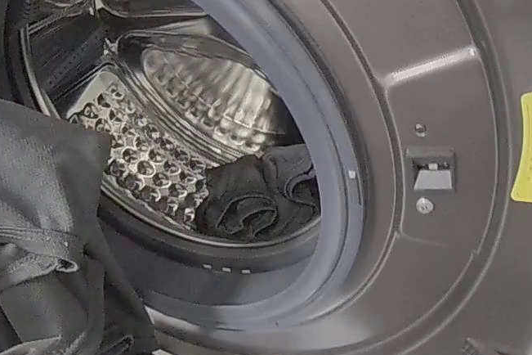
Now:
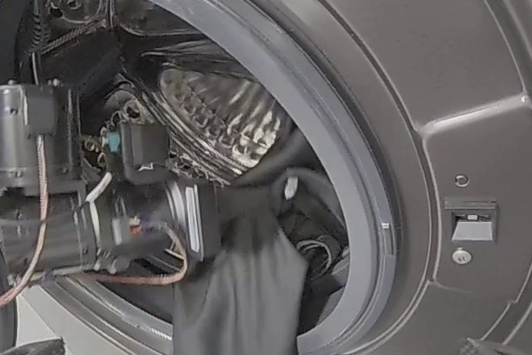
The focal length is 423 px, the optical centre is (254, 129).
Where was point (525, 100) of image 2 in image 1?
[475, 52]
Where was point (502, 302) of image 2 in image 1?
[465, 252]
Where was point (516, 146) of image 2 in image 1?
[469, 97]
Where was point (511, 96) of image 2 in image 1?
[462, 48]
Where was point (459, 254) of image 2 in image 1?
[422, 204]
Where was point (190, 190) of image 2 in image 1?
moved
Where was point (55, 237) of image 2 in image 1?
moved
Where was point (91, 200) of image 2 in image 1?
moved
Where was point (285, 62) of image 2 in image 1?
[258, 21]
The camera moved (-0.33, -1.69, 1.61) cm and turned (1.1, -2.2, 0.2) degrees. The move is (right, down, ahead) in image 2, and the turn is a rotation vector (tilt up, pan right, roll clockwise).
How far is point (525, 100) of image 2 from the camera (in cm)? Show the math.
Same point in image 1: (475, 52)
Lens distortion: too large to triangulate
Estimated depth ≈ 12.8 cm
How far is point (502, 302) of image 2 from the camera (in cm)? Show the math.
Same point in image 1: (465, 252)
Lens distortion: too large to triangulate
Estimated depth ≈ 17.8 cm
